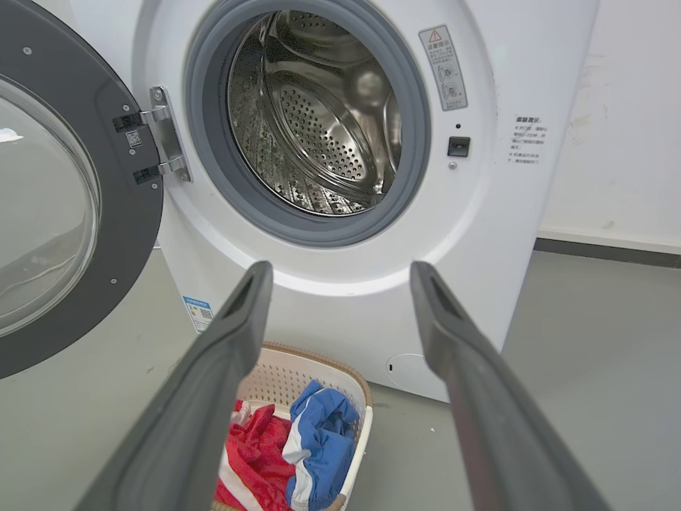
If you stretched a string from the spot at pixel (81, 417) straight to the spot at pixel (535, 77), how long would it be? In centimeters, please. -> Measured point to point, the spot at pixel (81, 417) and the spot at pixel (535, 77) are 91.1 centimeters apart.
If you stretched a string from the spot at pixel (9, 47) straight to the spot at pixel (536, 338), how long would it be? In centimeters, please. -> Measured point to point, the spot at pixel (9, 47) and the spot at pixel (536, 338) are 96.8 centimeters apart.
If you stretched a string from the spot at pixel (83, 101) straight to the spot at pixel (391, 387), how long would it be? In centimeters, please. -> Measured point to point, the spot at pixel (83, 101) and the spot at pixel (391, 387) are 63.8 centimeters apart.
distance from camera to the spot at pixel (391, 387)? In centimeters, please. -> The spot at pixel (391, 387) lies at roughly 65.2 centimeters from the camera.
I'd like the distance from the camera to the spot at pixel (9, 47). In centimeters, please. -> In this image, the depth of the spot at pixel (9, 47) is roughly 34.2 centimeters.
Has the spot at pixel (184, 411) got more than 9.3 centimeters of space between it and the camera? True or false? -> False
